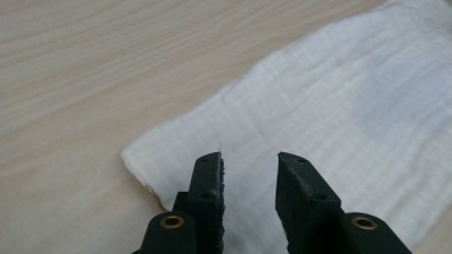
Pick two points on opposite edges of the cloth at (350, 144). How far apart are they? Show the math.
Actual size ≈ 15.3 cm
Opposite edges: (274, 53), (424, 234)
Size in pixels = √((424 - 274)² + (234 - 53)²) = 235 px
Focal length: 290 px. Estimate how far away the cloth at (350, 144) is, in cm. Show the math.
Distance = focal length × actual size / size in pixels = 290 × 15.3 / 235 = 18.9 cm
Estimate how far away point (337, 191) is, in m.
0.159
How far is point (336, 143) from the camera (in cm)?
17.7
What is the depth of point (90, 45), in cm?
20.6
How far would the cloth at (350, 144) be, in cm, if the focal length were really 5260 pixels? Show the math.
Distance = focal length × actual size / size in pixels = 5260 × 15.3 / 235 = 342.5 cm
